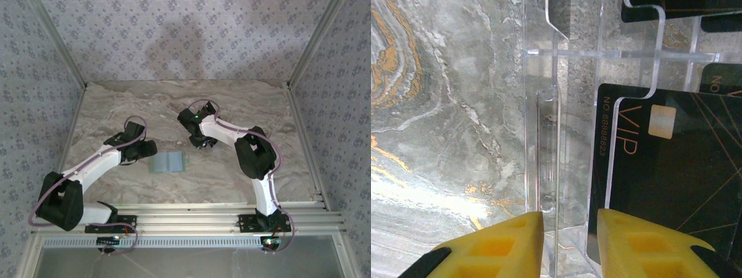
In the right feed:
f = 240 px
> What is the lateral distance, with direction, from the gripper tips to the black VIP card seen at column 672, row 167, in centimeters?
3.4 cm to the right
